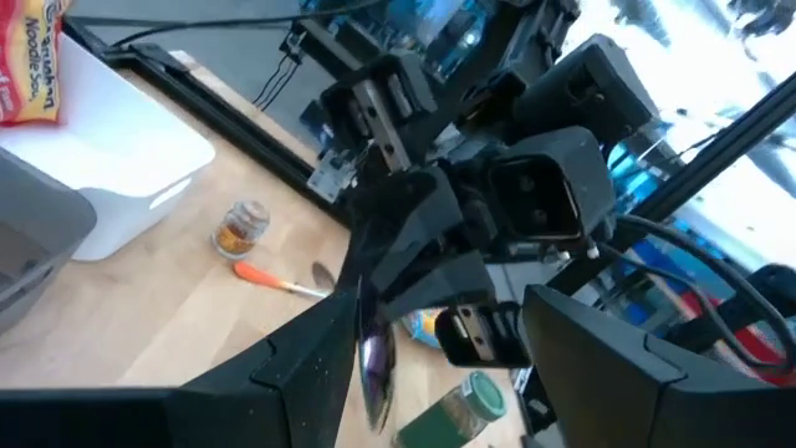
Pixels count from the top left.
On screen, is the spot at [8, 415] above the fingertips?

No.

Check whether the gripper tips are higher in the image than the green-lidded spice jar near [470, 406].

Yes.

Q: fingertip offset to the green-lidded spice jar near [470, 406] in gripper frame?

4.9 cm right, 20.5 cm down and 17.5 cm forward to reach the green-lidded spice jar near [470, 406].

